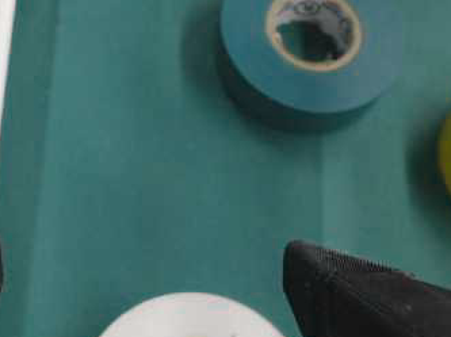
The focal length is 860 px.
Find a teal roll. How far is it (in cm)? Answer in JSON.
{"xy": [312, 30], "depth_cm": 34.8}
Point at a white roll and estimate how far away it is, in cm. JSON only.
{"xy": [203, 334], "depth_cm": 28.0}
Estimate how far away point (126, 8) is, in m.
0.341
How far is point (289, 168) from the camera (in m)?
0.325
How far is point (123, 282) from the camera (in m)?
0.301
